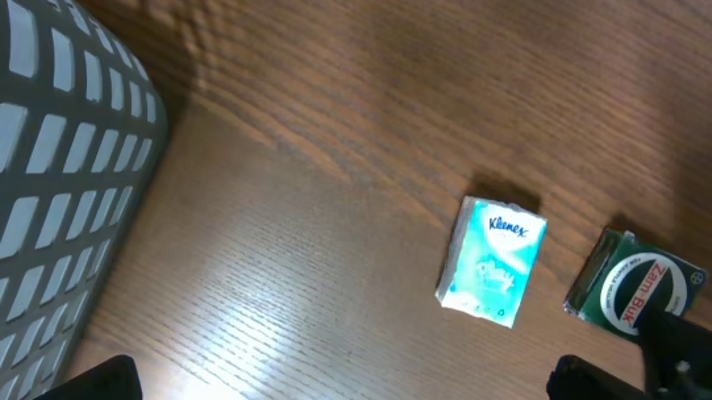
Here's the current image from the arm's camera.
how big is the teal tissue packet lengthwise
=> Somewhere around 75 mm.
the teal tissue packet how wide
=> Looks like 53 mm.
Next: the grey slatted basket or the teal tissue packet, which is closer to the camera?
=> The grey slatted basket, it seems.
